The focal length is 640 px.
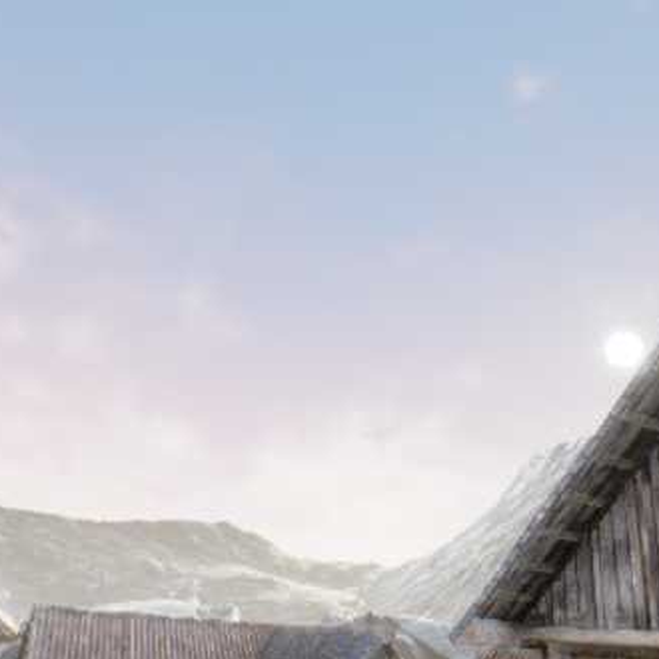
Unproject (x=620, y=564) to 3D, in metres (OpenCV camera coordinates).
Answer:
(2.87, 2.32, 6.02)

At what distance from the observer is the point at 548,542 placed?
6419 mm

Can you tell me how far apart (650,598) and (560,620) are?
1126 millimetres

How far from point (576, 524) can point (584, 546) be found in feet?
0.84

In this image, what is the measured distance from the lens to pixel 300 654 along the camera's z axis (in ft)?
62.9

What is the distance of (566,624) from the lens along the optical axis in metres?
6.37

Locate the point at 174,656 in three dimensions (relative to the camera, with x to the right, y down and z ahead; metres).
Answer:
(-4.74, 10.25, 19.97)

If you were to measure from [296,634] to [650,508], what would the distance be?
1743 cm

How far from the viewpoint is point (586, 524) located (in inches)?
253

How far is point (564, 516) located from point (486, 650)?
9.79m

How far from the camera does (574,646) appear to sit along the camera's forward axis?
6442mm

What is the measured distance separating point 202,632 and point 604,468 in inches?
744

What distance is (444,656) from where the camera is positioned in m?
33.1

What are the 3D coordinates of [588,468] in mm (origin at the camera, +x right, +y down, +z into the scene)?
(2541, 1373, 6034)

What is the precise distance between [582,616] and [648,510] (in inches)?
50.4

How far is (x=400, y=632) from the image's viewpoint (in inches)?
1408

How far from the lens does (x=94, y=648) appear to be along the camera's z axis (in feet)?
63.1

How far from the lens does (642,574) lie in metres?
5.74
